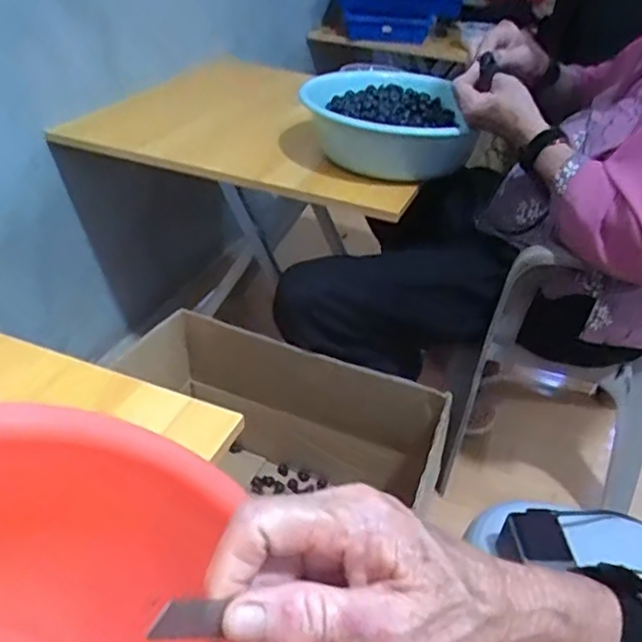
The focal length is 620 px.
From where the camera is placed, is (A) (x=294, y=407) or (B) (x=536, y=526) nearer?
(B) (x=536, y=526)

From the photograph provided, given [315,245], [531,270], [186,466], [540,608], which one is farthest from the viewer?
[315,245]

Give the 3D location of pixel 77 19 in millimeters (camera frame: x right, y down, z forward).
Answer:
(-396, -491, 1013)

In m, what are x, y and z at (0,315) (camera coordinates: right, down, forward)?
(-0.510, -0.009, 0.989)

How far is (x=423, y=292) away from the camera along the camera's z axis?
856mm

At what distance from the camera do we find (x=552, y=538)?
609 millimetres

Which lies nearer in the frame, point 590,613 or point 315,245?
point 590,613

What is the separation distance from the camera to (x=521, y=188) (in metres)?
0.891

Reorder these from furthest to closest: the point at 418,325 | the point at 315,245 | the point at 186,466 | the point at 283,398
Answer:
the point at 315,245 → the point at 283,398 → the point at 418,325 → the point at 186,466

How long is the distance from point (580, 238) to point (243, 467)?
2.215 ft

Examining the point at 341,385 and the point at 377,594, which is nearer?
the point at 377,594

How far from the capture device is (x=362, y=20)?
172.5 centimetres

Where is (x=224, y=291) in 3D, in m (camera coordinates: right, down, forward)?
(-0.194, -0.059, 1.251)

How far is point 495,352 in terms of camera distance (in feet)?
3.011

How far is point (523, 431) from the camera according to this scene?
3.970 ft

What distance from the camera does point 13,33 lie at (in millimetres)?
918

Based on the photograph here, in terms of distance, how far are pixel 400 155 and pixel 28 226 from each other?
598 mm

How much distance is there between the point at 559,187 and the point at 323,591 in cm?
66.4

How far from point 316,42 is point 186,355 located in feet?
3.878

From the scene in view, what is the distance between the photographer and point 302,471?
42.57 inches

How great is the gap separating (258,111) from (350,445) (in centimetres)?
60.5

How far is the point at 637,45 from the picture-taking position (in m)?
0.847

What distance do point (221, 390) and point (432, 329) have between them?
1.225ft
